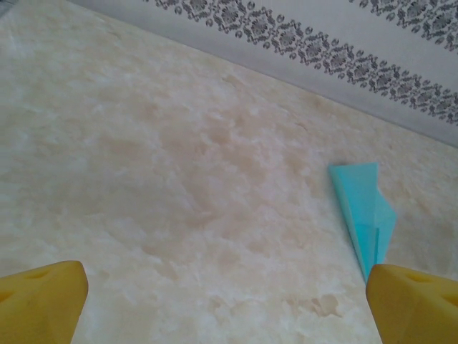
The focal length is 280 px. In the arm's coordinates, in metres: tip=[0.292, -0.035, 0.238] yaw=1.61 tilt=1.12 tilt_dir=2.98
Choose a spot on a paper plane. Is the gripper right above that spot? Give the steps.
Paper plane: at (369, 216)
Where the gripper would land: (136, 339)
Offset right in the picture ≈ 0.297 m
Offset up in the picture ≈ 0.163 m
Picture right, in the arm's axes = (cos(yaw), sin(yaw)) = (cos(1.61), sin(1.61)) = (-0.039, 0.999)
Picture up, in the arm's axes = (-sin(yaw), cos(yaw)) = (-0.999, -0.039)
Move = offset right × picture right + offset up × picture up = 0.297 × (-0.039, 0.999) + 0.163 × (-0.999, -0.039) = (-0.174, 0.290) m
Target = tip + move = (0.292, -0.035) + (-0.174, 0.290) = (0.118, 0.255) m
Distance to move = √((-0.174)² + 0.290²) = 0.338 m
Lined up (within 0.02 m)? 0.338 ≥ 0.02, so no
